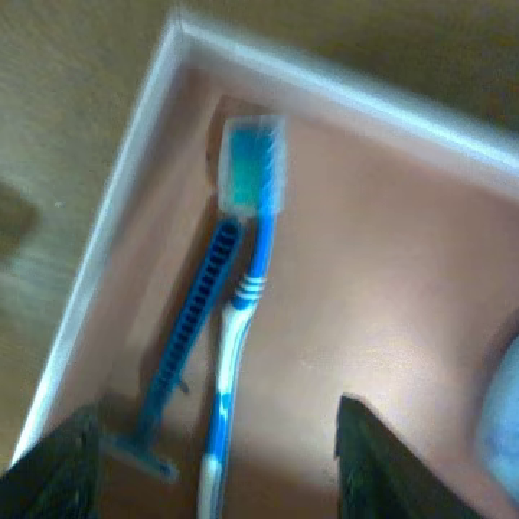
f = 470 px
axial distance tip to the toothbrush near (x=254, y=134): 11 centimeters
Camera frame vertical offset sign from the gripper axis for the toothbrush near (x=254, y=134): up
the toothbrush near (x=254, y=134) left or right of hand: right
